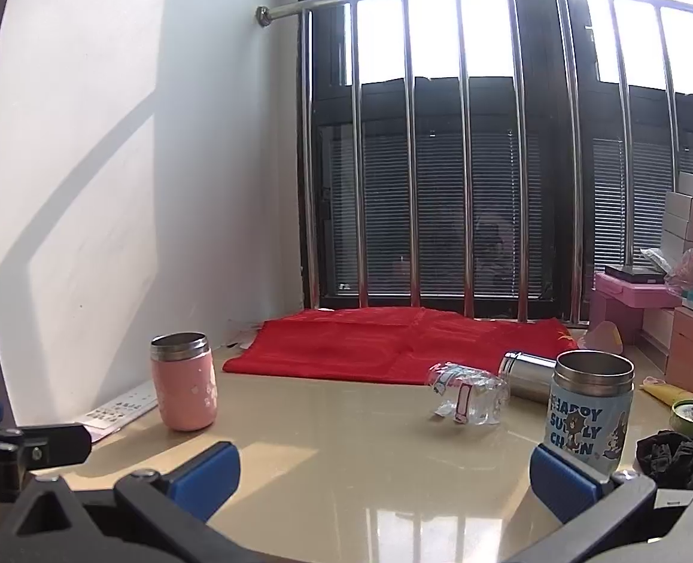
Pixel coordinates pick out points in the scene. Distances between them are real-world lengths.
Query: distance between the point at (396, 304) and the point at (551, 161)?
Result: 20.9 in
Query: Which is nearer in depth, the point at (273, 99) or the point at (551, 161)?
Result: The point at (551, 161)
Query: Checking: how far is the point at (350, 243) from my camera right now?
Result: 46.4 in
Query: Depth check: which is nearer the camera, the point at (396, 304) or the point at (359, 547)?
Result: The point at (359, 547)
